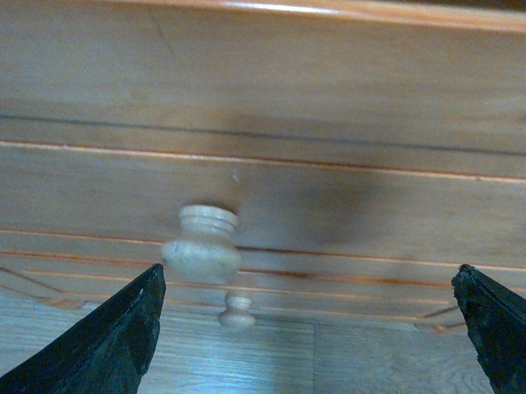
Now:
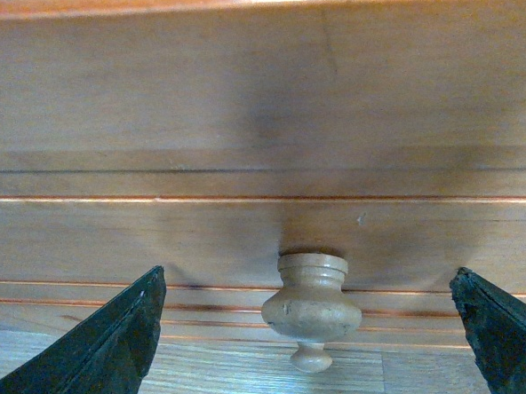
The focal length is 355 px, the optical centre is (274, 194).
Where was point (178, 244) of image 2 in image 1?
[91, 194]
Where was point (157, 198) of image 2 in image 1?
[65, 146]
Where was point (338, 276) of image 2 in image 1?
[227, 227]
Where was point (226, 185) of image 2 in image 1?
[119, 142]
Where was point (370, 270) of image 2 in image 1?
[260, 228]
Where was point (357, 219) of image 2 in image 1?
[233, 176]
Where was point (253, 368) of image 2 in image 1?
[194, 334]
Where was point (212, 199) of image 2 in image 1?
[111, 153]
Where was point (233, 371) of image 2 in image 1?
[174, 336]
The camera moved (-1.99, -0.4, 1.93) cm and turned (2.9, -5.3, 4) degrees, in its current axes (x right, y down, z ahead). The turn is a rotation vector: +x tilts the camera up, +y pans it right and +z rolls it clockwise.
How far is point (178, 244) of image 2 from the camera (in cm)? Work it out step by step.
Match in image 1: (91, 194)
Lens distortion: small
Without the rotation = (91, 194) rotated by (-2.9, 5.3, -4) degrees = (131, 223)
Disparity in x = 131 - 178 = -47 px
Pixels from centre = 131 - 274 = -143 px
Depth = (focal length * move right - pixels from centre * move ahead) / disparity = (355 * (-1.99) - (-143) * 1.93) / (-47) = (-706.45 - (-275.99)) / (-47) = -430.46 / (-47) = 9.2 cm
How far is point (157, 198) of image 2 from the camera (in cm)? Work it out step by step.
Match in image 1: (65, 146)
Lens distortion: small
Without the rotation = (65, 146) rotated by (-2.9, 5.3, -4) degrees = (106, 179)
Disparity in x = 106 - 157 = -51 px
Pixels from centre = 106 - 274 = -168 px
Depth = (focal length * move right - pixels from centre * move ahead) / disparity = (355 * (-1.99) - (-168) * 1.93) / (-51) = (-706.45 - (-324.24)) / (-51) = -382.21 / (-51) = 7.5 cm
